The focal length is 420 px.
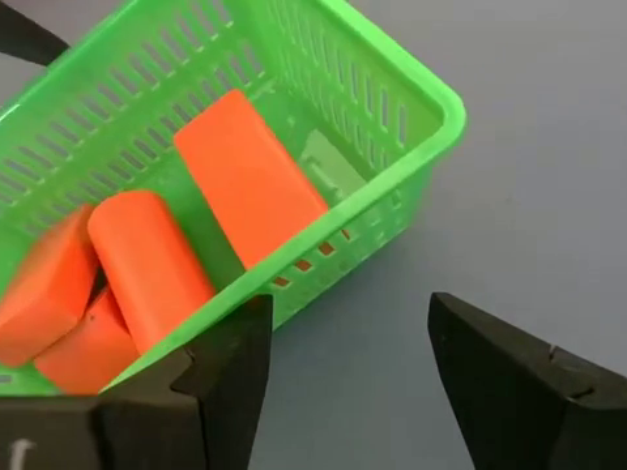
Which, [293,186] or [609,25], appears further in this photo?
[609,25]

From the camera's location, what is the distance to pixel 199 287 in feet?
0.411

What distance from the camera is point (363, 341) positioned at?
5.57 inches

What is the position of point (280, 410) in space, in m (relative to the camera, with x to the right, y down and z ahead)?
(-0.011, 0.058, 0.138)

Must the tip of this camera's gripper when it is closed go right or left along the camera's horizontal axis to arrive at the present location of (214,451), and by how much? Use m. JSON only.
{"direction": "left", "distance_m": 0.024}

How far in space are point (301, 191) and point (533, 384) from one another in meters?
0.074

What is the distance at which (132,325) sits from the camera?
0.395 ft

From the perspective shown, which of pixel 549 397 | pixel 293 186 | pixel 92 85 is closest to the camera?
pixel 549 397

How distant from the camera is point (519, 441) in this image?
68 mm

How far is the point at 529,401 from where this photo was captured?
2.57 inches

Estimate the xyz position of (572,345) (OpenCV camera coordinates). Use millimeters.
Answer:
(78, 33, 127)

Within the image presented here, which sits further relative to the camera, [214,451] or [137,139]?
[137,139]

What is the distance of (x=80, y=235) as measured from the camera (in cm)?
14.7

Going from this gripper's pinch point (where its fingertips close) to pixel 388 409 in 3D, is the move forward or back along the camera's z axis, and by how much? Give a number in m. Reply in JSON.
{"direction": "forward", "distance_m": 0.022}

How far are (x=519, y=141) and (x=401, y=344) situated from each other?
0.088m

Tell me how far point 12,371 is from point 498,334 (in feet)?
0.473

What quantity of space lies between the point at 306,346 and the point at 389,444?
0.040 meters

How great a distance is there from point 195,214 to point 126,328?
56 millimetres

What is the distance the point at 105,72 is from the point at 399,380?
139mm

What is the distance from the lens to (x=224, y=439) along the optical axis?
6.7 cm

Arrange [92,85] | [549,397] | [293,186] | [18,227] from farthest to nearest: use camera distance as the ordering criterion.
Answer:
1. [18,227]
2. [92,85]
3. [293,186]
4. [549,397]

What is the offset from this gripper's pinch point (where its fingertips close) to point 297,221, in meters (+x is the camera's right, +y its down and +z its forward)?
(-0.014, -0.023, 0.006)

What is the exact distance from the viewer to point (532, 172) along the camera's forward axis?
0.499 feet

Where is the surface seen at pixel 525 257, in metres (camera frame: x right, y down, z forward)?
(0.071, 0.008, 0.141)

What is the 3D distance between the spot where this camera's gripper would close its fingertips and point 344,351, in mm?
38

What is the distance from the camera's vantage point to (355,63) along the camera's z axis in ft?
0.366

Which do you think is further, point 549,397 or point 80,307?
point 80,307
